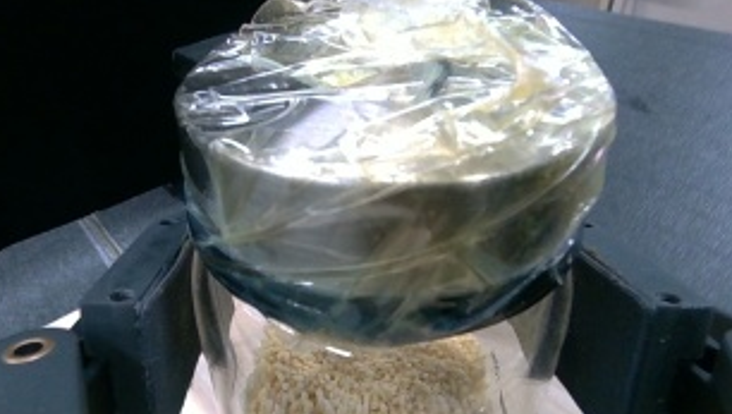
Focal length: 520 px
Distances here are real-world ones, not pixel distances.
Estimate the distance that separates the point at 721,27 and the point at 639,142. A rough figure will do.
Somewhere around 60 in.
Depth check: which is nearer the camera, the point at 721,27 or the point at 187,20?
Closer: the point at 187,20
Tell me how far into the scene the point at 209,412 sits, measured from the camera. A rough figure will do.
Somewhere near 13 in.
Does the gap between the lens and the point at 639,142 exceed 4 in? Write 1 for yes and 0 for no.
1
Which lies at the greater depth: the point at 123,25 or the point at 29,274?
I'd go with the point at 29,274.
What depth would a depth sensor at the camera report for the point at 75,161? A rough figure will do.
Around 43 in.
